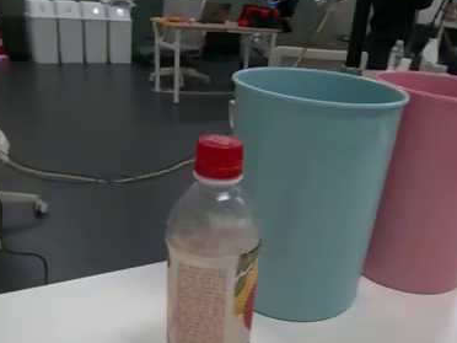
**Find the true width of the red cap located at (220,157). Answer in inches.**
approx. 1.1 inches

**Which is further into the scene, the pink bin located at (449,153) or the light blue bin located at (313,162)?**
the pink bin

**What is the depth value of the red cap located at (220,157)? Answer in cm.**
approx. 30.0 centimeters

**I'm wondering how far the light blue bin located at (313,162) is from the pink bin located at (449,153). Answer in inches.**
approx. 6.2 inches

